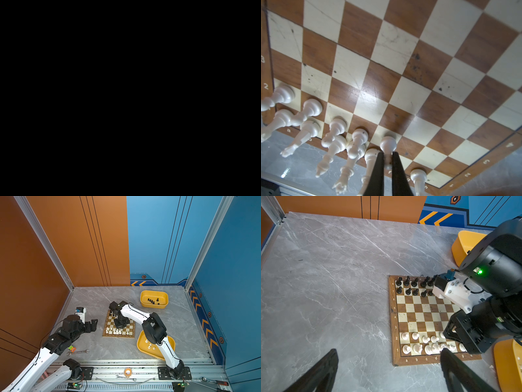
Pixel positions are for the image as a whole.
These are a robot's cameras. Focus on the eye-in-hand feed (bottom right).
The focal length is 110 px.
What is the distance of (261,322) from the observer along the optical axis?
0.26 meters

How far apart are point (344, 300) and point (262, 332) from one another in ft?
0.62

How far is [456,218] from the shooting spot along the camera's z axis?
0.56 meters

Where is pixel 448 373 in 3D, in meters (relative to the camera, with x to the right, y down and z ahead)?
(0.044, 0.057, 0.086)

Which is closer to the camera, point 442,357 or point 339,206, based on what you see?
point 442,357

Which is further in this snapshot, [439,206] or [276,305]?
[439,206]

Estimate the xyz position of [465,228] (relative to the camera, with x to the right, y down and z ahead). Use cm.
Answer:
(40.4, -33.6, 60.2)

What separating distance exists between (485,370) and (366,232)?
58.0 centimetres

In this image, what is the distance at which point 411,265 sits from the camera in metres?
0.42

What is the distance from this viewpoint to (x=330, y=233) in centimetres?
42.0

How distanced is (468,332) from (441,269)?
0.978 feet

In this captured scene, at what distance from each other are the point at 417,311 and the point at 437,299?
82 millimetres

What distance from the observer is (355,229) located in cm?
45.5

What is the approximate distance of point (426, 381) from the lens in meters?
0.27

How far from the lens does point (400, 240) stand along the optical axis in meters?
0.47

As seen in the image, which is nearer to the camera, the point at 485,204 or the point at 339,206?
the point at 339,206

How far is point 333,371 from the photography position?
8.6 cm
